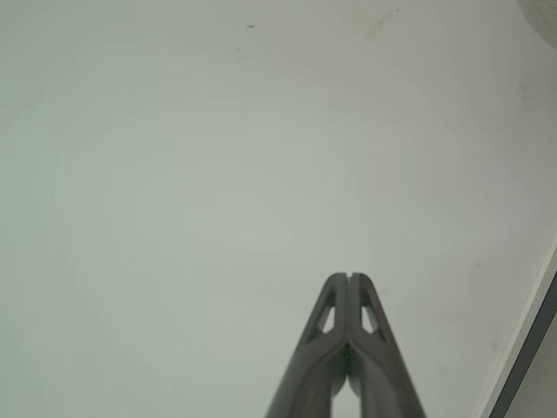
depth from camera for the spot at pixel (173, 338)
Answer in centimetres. Approximately 75.4 cm.
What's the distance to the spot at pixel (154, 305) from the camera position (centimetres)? I'd estimate 72.1 cm.
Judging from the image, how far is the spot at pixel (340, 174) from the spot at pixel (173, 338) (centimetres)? roughly 46.5 cm
